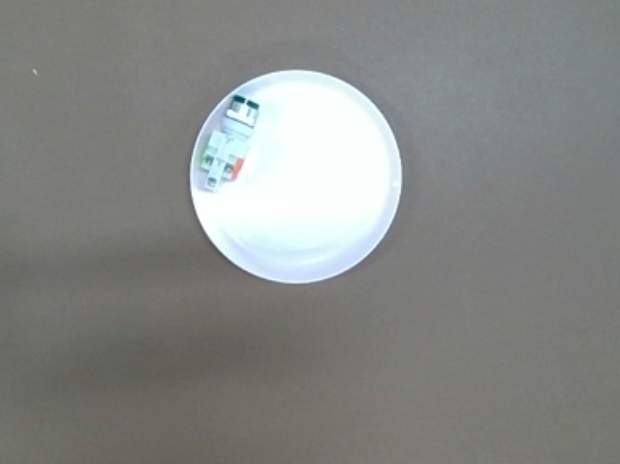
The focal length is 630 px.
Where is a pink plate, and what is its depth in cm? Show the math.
Location: (318, 202)
Edge pixels: (190, 176), (401, 176)
Size in pixels = 401 - 190 = 211 px
Real size ~ 18.4 cm
Distance from the camera = focal length * real size / size in pixels = 630 * 18.4 / 211 = 54.9 cm
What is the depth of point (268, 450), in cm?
60.0
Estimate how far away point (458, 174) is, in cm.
55.6
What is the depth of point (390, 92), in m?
0.547
